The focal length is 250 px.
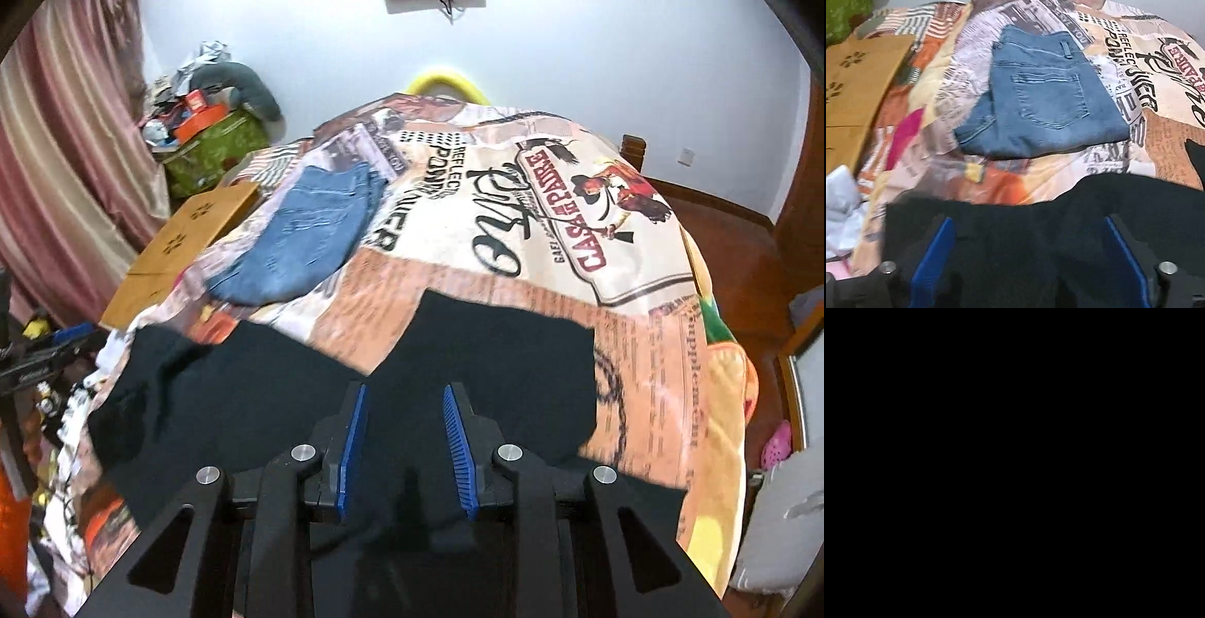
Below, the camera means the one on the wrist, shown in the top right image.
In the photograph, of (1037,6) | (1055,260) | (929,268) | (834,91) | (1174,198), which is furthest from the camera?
(1037,6)

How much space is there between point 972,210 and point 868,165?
0.899 ft

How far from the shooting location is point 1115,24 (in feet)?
1.807

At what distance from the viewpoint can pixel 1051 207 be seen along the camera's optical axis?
0.246m

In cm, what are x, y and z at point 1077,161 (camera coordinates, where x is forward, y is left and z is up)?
(31.9, -8.3, -1.0)

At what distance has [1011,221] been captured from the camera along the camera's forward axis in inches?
9.17

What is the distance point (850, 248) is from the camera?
28.7 cm

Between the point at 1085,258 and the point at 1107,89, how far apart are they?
1.050 feet

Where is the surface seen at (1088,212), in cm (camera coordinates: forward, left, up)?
(23.3, -7.4, -5.9)

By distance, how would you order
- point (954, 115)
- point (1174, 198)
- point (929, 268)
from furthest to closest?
point (954, 115) > point (1174, 198) > point (929, 268)

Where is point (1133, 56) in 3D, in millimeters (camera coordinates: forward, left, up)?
(502, -278, 233)

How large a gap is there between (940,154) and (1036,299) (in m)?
0.209

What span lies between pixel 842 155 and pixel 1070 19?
575 mm

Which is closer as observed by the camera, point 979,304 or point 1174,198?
point 979,304

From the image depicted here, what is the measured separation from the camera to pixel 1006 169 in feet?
1.094

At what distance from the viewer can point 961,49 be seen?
1.597 feet

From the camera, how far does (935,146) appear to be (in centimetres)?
30.3

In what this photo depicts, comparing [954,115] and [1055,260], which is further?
[954,115]

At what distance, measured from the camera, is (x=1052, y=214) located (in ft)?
0.784

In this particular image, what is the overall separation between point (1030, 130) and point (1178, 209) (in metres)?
0.223

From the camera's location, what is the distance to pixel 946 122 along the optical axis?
12.13 inches

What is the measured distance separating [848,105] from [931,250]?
479 millimetres

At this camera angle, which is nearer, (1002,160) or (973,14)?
(1002,160)
